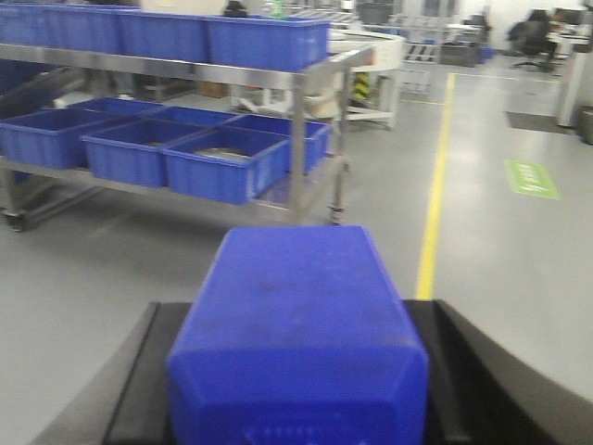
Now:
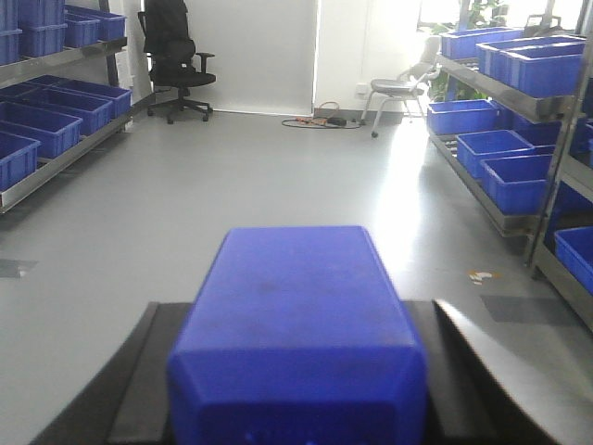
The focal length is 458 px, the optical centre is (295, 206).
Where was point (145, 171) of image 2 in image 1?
hidden
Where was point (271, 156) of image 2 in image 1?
hidden
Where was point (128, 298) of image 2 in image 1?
[126, 303]
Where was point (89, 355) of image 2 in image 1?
[87, 360]
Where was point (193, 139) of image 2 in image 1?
hidden
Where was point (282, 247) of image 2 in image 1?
moved
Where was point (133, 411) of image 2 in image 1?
on the gripper
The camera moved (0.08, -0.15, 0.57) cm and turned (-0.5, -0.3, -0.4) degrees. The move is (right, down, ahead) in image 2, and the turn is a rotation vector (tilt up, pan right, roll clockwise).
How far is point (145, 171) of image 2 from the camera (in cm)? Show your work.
Same point in image 1: hidden, so can't triangulate
Depth ~ 296.2 cm
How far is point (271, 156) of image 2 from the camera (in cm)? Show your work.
Same point in image 1: hidden, so can't triangulate
Depth ~ 332.5 cm
